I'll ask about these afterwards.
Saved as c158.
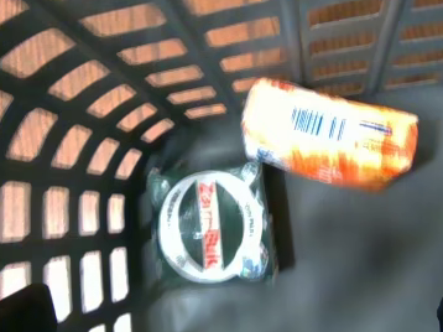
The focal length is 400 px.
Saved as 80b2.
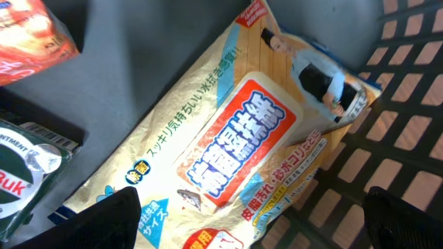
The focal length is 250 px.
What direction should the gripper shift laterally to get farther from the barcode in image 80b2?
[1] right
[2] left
[1] right
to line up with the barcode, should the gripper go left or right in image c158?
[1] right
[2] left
[1] right
